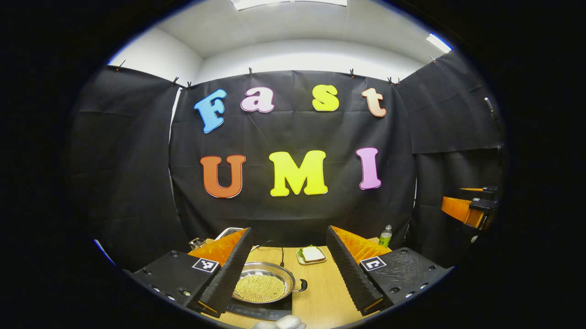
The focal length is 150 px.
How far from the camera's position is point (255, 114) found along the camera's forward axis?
2.825ft

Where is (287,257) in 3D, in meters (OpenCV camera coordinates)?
(-0.022, 0.558, 0.644)

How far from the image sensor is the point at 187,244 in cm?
70.5

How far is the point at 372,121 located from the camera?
0.873 m

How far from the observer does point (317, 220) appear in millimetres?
839

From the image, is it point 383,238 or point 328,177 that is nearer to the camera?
point 383,238

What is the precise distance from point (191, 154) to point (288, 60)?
3.629ft

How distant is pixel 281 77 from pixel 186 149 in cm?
88.1

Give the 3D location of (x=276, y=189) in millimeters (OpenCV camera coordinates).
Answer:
(-89, 159, 848)

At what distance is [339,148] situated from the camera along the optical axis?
86.9cm

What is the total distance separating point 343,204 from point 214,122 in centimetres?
101.9

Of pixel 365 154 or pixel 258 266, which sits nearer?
pixel 258 266

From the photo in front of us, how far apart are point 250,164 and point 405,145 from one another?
110.2 centimetres

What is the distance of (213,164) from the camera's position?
816mm

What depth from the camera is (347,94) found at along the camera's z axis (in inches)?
35.31

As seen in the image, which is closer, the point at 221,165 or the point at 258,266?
the point at 258,266

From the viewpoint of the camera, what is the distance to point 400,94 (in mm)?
856
